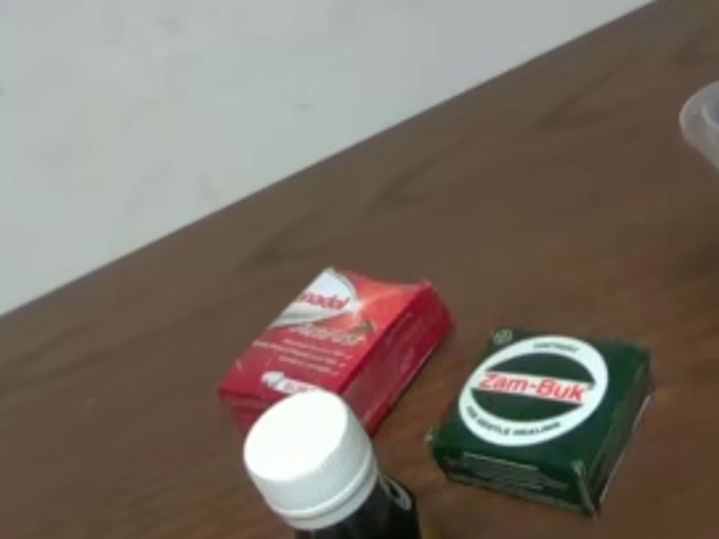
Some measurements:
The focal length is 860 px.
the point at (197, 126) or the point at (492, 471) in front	the point at (492, 471)
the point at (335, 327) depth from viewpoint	38.9 centimeters
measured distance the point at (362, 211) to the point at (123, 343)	17.2 centimeters
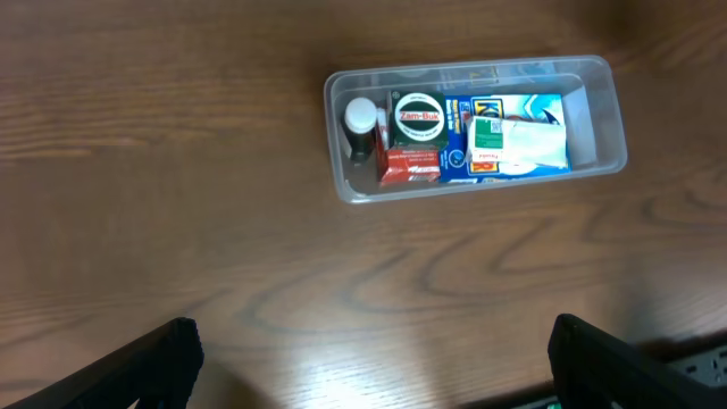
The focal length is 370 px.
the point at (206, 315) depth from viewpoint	42.0 centimeters
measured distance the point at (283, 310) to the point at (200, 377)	11.6 centimeters
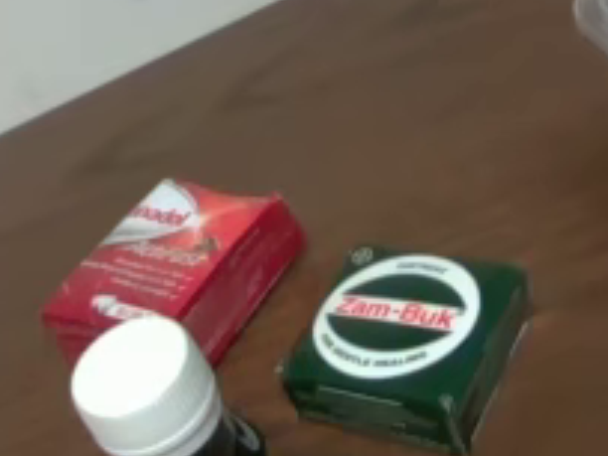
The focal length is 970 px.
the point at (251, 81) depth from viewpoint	55.4 centimeters
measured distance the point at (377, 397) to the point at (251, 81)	28.4 centimeters
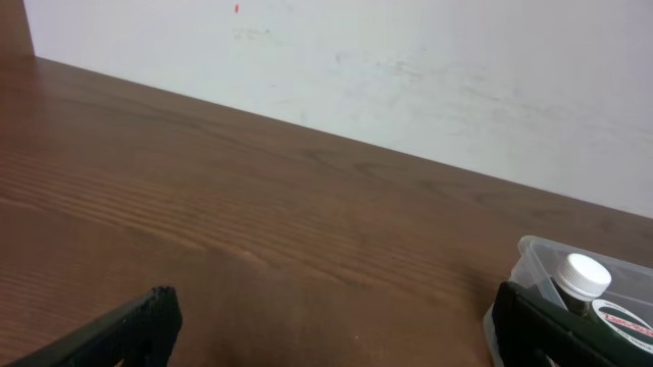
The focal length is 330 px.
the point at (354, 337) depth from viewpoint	28.2 centimeters
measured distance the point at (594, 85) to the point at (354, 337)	57.9 centimeters
